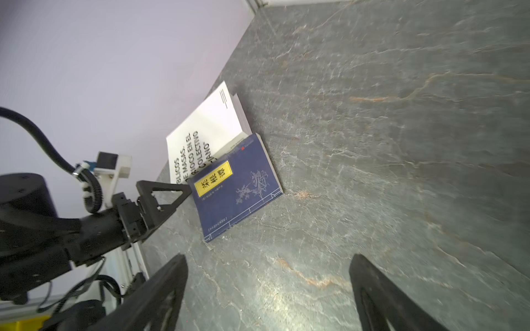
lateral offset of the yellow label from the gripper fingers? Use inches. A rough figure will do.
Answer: 4 inches left, roughly.
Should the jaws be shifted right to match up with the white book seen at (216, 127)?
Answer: No
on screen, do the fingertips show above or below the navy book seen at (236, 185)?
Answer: In the photo, the fingertips are below the navy book seen at (236, 185).
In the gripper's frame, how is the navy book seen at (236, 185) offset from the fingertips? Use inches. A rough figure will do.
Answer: Move the gripper 2 inches left, 5 inches down and 10 inches forward.
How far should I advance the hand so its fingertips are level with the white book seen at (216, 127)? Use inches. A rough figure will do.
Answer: 13 inches.
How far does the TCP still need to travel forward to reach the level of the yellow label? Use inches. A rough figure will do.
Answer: Close to 11 inches.
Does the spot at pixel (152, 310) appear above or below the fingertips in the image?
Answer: The spot at pixel (152, 310) appears below the fingertips in the image.
